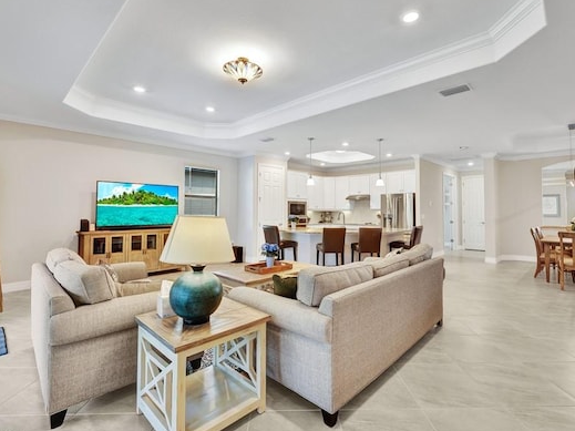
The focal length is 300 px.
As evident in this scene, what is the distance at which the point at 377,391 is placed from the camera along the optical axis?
2.05 metres

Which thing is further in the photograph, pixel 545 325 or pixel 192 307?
pixel 545 325

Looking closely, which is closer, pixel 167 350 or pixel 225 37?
pixel 167 350

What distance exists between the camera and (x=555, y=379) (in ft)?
7.01

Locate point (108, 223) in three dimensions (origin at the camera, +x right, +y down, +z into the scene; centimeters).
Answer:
(-301, 13, 526)

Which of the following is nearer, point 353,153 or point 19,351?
point 19,351

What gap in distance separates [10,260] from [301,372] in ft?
16.1

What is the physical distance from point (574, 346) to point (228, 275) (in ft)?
11.0

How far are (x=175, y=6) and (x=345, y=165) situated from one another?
6.98 meters

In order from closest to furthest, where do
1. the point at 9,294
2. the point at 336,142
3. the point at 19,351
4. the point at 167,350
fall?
1. the point at 167,350
2. the point at 19,351
3. the point at 9,294
4. the point at 336,142

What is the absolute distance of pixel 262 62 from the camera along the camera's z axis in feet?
10.5

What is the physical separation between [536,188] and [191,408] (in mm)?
8393

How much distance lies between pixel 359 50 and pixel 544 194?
687cm

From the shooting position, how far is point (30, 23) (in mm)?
2345

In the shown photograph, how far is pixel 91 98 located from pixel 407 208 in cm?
662

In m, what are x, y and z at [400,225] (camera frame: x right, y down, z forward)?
(2.85, 0.24, 7.48)

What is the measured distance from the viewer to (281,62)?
320 centimetres

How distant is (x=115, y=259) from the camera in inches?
205

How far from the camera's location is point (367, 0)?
2.24 meters

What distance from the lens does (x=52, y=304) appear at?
1.75m

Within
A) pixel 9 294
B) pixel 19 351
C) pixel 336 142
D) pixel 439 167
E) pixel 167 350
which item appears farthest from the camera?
pixel 439 167

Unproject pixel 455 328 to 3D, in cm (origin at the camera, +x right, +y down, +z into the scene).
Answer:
(177, 118, 311)

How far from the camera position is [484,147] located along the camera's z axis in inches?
251
